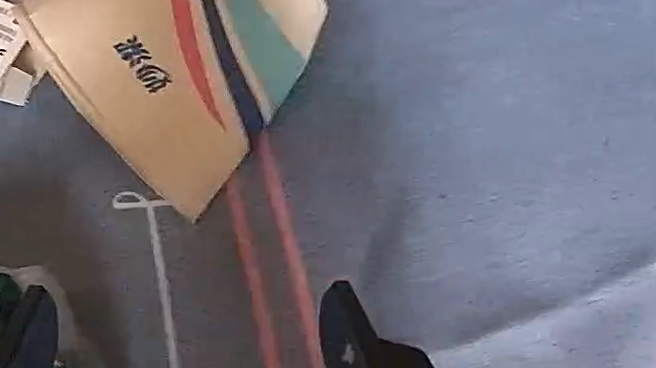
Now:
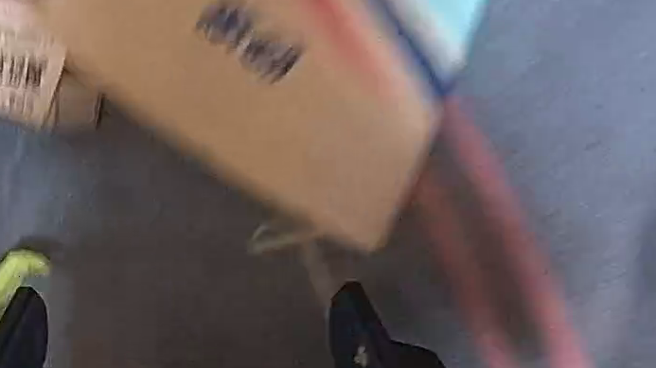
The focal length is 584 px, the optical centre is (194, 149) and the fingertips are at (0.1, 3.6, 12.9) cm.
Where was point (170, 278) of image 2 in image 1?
[55, 216]
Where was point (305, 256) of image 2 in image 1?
[148, 216]
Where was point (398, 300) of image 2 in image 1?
[199, 254]
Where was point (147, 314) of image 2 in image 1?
[33, 239]
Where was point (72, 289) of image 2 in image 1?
out of view
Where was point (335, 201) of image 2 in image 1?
[175, 183]
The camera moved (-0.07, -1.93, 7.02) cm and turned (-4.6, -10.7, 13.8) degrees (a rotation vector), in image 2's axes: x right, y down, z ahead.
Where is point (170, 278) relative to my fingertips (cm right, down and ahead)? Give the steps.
Match in image 1: (55, 216)
Lens distortion: small
With the camera's turn undone = (55, 216) rotated by (4.6, 10.7, -13.8) degrees = (180, 185)
Parallax in y = 185 - 278 = -93 px
Pixels from centre = 185 - 149 = 36 px
Depth = (focal length * move down - pixels from centre * move ahead) / parallax = (584 * (-1.93) - 36 * 7.02) / (-93) = (-1127.12 - 252.72) / (-93) = -1379.84 / (-93) = 14.8 cm
Right of the camera = (x - centre x) * depth / focal length = (170 - 194) * 14.8 / 584 = -0.6 cm
Down from the camera = (y - centre y) * depth / focal length = (278 - 149) * 14.8 / 584 = 3.3 cm
Offset = (right, down, depth) - fingertips = (-0.6, 3.3, 14.8) - (0.1, 3.6, 12.9) = (-0.7, -0.3, 1.9) cm
Between the fingers? no
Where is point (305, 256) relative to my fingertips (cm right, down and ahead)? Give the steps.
Match in image 1: (148, 216)
Lens distortion: small
With the camera's turn undone = (148, 216) rotated by (4.6, 10.7, -13.8) degrees = (268, 165)
Parallax in y = 165 - 256 = -91 px
Pixels from centre = 165 - 149 = 16 px
Depth = (focal length * move down - pixels from centre * move ahead) / parallax = (584 * (-1.93) - 16 * 7.02) / (-91) = (-1127.12 - 112.32) / (-91) = -1239.44 / (-91) = 13.6 cm
Right of the camera = (x - centre x) * depth / focal length = (305 - 194) * 13.6 / 584 = 2.6 cm
Down from the camera = (y - centre y) * depth / focal length = (256 - 149) * 13.6 / 584 = 2.5 cm
Offset = (right, down, depth) - fingertips = (2.6, 2.5, 13.6) - (0.1, 3.6, 12.9) = (2.5, -1.1, 0.7) cm
Between the fingers? maybe
